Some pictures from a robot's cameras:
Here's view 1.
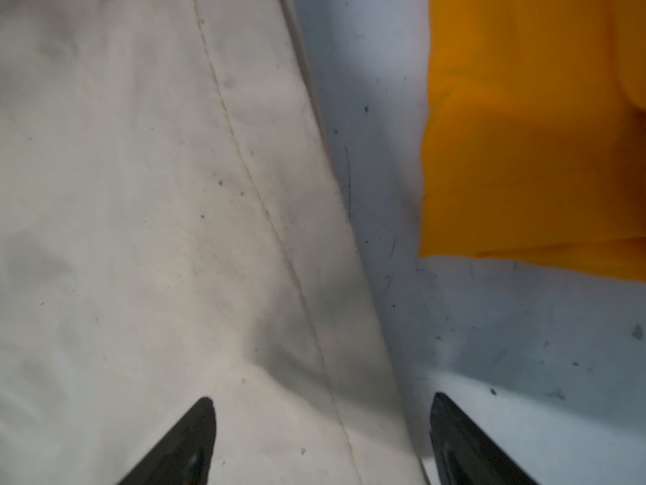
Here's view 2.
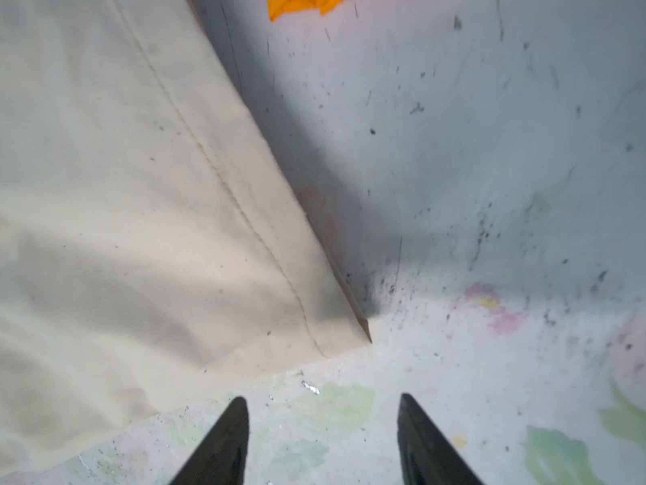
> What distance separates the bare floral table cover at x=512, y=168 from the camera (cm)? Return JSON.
{"value_cm": 11.6}
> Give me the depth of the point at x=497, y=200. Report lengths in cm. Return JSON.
{"value_cm": 11.9}
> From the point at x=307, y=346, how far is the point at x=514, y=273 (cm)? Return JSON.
{"value_cm": 10.2}
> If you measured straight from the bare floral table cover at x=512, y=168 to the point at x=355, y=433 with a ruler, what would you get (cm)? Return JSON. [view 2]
{"value_cm": 14.9}
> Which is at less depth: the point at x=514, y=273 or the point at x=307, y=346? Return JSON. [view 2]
{"value": "point at x=514, y=273"}
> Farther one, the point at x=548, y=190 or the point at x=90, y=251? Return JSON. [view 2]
{"value": "point at x=90, y=251"}
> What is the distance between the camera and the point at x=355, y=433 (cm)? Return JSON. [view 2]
{"value_cm": 15.4}
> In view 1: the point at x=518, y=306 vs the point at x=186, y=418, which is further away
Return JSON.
{"value": "point at x=518, y=306"}
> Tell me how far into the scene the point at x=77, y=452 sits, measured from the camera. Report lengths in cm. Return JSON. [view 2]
{"value_cm": 21.7}
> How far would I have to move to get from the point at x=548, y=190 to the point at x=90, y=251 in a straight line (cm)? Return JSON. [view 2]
{"value_cm": 22.3}
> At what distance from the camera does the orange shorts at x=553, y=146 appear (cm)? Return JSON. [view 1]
{"value_cm": 8.6}
